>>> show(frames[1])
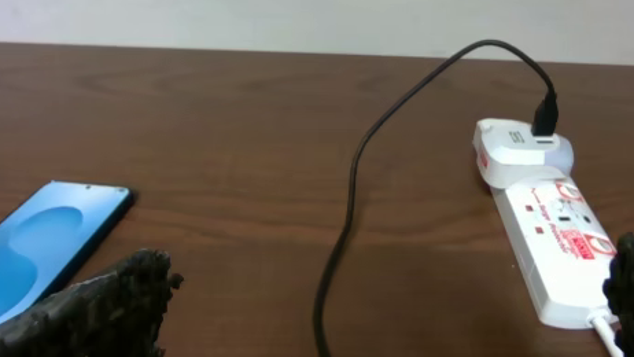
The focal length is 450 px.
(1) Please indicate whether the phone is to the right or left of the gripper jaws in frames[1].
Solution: left
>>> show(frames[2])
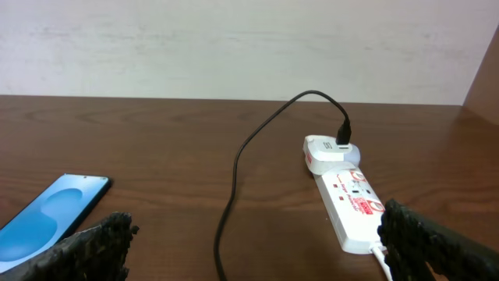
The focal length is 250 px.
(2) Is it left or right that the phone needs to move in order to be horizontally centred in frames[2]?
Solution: right
